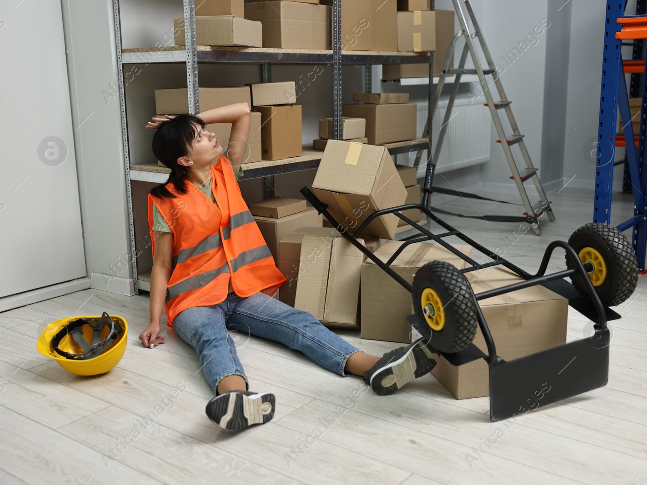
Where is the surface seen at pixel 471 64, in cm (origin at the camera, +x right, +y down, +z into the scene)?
(122, -147, 510)

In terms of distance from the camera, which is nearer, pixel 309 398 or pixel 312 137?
pixel 309 398

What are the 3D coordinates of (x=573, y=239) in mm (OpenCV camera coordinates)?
(772, -8, 1909)

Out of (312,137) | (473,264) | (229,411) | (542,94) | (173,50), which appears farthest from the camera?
(542,94)

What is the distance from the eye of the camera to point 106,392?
73.3 inches

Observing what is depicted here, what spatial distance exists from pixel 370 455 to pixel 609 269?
2.80 ft

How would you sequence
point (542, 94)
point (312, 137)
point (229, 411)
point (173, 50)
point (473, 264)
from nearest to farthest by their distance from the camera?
1. point (229, 411)
2. point (473, 264)
3. point (173, 50)
4. point (312, 137)
5. point (542, 94)

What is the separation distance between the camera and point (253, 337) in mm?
2272

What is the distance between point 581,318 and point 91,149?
7.18ft

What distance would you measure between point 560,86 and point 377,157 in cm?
372

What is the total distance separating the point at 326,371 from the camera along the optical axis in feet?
6.48

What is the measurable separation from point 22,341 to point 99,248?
2.21 feet

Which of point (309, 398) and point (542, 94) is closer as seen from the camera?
point (309, 398)

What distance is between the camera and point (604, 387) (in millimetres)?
1837

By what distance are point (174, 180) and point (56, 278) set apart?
3.29 ft

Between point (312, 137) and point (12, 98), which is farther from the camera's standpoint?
point (312, 137)

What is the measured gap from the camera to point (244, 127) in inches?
96.4

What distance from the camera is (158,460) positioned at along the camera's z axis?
150 cm

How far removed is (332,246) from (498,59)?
347 cm

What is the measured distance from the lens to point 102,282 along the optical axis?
2876mm

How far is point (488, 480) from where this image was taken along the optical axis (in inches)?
54.7

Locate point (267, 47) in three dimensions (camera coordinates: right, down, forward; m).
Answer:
(-0.25, -0.87, 2.76)

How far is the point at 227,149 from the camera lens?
2.52 meters
